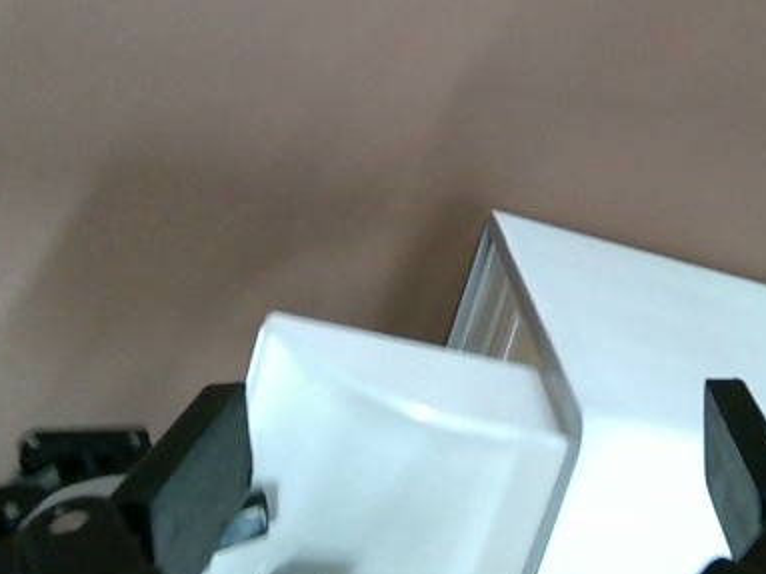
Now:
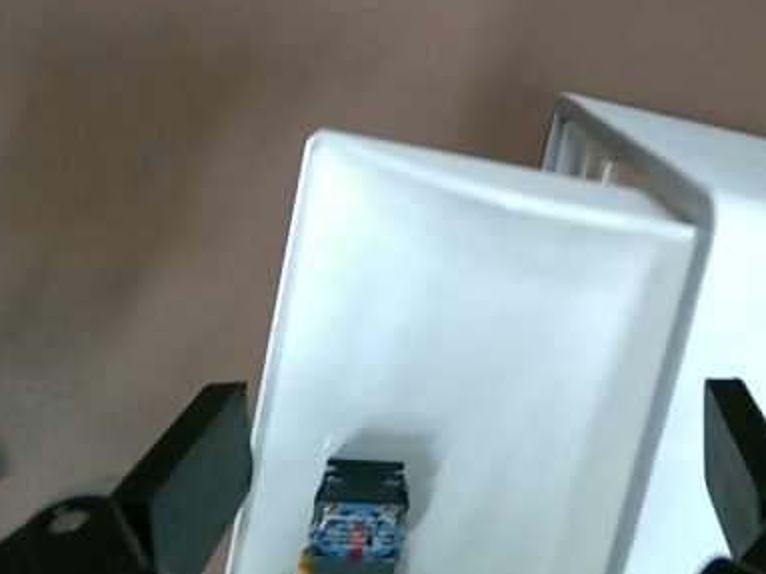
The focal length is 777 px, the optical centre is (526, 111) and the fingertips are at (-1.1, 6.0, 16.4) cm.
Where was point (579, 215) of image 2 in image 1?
[470, 426]
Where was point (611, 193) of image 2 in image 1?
[507, 375]
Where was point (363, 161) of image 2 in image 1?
[301, 355]
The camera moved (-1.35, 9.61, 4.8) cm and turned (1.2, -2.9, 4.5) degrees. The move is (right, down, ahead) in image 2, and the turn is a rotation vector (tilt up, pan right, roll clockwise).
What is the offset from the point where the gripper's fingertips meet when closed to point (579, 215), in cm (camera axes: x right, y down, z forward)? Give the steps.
In image 1: (470, 426)
Lens distortion: small
Corrected for the turn = (470, 426) rotated by (-1.2, 2.9, -4.5) degrees = (535, 447)
Disparity in y = 447 - 215 = 232 px
Pixels from centre = 447 - 111 = 336 px
Depth = (focal length · move down - pixels from centre · move ahead) / disparity = (777 · 9.61 - 336 · 4.8) / 232 = (7466.97 - 1612.8) / 232 = 5854.17 / 232 = 25.2 cm
Right of the camera = (x - centre x) · depth / focal length = (579 - 526) · 25.2 / 777 = 1.7 cm
Down from the camera = (y - centre y) · depth / focal length = (215 - 111) · 25.2 / 777 = 3.4 cm
From the fingertips = (right, down, depth) - fingertips = (1.7, 3.4, 25.2) - (-1.1, 6.0, 16.4) = (2.8, -2.6, 8.8) cm
Between the fingers? no
